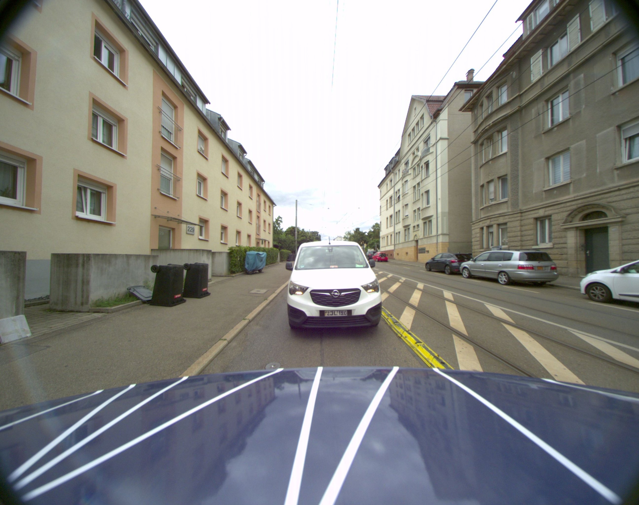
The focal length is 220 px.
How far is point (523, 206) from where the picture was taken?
13852 mm

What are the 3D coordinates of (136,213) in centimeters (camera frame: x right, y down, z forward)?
(-729, -166, 888)

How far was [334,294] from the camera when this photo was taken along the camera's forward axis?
3.74 metres

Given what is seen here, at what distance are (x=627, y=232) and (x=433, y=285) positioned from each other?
25.1 ft

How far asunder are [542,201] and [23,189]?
2117cm

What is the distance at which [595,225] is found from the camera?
1002 centimetres

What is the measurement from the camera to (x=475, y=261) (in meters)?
11.9

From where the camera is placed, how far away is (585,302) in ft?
23.6

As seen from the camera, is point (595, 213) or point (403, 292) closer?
point (403, 292)

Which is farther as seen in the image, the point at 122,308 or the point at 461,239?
the point at 461,239

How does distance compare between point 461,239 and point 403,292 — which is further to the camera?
point 461,239

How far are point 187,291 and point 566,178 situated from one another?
60.9 ft

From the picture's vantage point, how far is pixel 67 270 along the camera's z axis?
4759 millimetres

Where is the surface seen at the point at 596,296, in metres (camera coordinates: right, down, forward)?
(8.27, 1.24, 6.72)

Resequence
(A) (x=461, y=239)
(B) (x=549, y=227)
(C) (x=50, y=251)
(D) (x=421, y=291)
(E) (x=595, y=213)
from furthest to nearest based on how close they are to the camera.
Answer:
(A) (x=461, y=239)
(B) (x=549, y=227)
(E) (x=595, y=213)
(D) (x=421, y=291)
(C) (x=50, y=251)

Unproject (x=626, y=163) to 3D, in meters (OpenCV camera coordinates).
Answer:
(12.79, -3.82, 9.39)

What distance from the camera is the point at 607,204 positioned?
384 inches

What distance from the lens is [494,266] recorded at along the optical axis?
10608 mm

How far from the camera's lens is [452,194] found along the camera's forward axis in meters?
22.4

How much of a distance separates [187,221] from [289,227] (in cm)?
2943

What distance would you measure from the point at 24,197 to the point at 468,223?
27899 mm

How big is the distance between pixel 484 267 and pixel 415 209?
62.7 feet

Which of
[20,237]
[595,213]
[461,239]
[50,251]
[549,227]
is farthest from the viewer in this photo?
[461,239]
